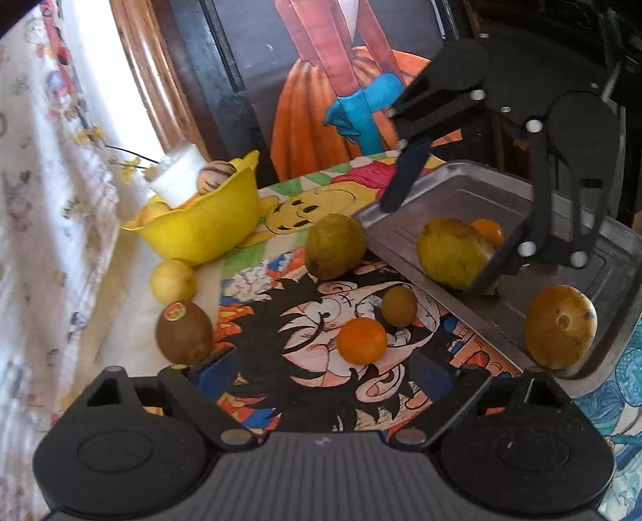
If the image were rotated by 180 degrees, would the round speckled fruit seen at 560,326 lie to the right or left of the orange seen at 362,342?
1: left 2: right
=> 1
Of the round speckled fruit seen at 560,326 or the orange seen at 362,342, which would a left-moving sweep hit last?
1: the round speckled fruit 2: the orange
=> 2
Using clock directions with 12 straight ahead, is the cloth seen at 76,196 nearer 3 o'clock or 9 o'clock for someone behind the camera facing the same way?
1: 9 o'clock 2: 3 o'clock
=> 1
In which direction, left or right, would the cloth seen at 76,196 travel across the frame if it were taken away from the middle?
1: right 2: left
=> 2
